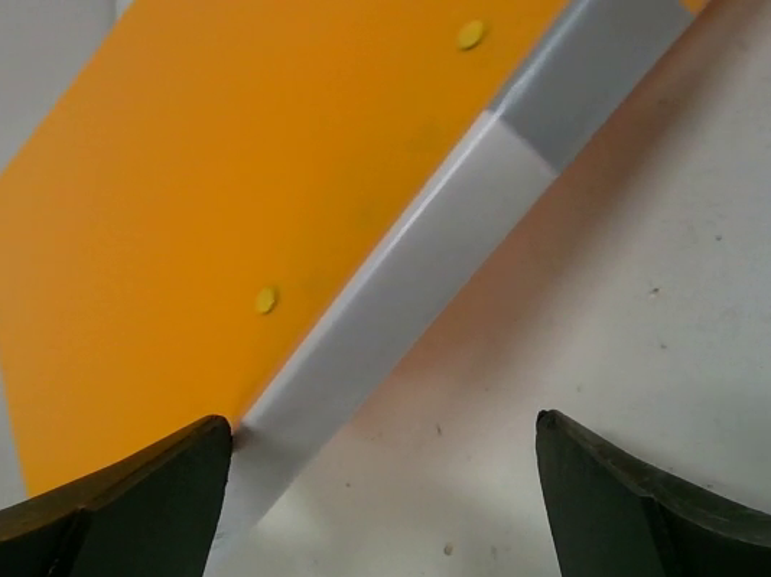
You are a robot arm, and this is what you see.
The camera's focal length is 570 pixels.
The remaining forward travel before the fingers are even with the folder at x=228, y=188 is 7.7 centimetres.
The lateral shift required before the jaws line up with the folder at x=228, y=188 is 5.1 centimetres left.
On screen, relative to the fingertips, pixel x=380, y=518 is lower.
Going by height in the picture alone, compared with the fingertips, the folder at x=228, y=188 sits higher.
